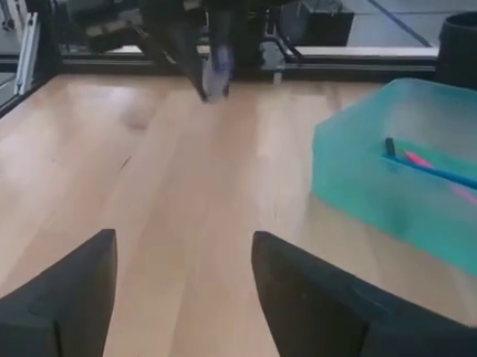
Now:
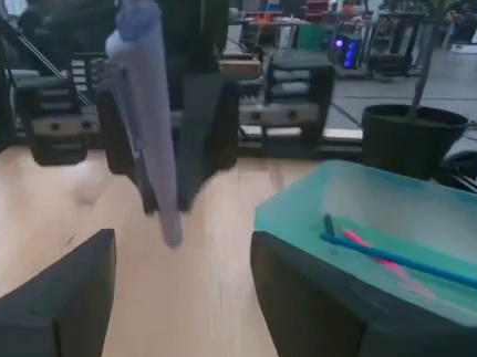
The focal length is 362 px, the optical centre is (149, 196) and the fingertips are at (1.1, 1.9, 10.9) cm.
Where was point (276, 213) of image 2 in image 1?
[335, 134]
